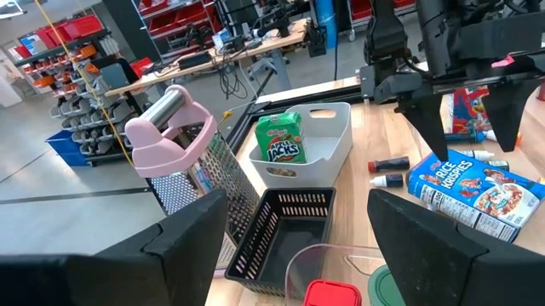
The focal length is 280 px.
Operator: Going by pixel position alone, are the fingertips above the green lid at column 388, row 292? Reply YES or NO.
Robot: YES.
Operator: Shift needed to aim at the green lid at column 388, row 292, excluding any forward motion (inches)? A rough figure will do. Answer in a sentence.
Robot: Correction is 3 inches to the right and 4 inches down.
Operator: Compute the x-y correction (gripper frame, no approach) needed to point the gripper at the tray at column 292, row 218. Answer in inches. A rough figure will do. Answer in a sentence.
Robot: To line the gripper up with the tray at column 292, row 218 in its own frame, it should move 1 inch to the right and 7 inches down.
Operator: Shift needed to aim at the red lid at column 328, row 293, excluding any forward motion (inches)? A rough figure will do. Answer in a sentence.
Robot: Correction is 1 inch to the right and 6 inches down.
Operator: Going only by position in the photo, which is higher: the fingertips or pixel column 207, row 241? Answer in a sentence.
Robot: In the photo, the fingertips appear higher than pixel column 207, row 241.
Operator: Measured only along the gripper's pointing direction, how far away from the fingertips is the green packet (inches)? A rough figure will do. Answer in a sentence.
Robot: That'd be 14 inches.
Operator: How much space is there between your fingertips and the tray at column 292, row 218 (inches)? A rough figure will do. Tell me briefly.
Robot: About 13 inches straight-line.
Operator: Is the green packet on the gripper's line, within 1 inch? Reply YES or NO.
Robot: NO
